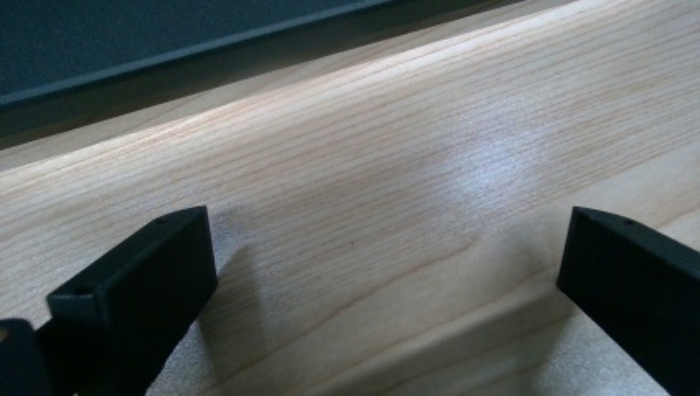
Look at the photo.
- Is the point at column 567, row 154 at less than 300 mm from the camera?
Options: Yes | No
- Yes
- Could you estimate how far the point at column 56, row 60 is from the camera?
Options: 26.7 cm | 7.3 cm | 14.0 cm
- 14.0 cm
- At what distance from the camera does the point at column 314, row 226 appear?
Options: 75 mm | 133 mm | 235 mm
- 133 mm
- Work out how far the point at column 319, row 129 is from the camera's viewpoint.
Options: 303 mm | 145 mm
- 145 mm
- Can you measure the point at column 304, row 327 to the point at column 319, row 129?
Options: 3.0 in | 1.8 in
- 3.0 in
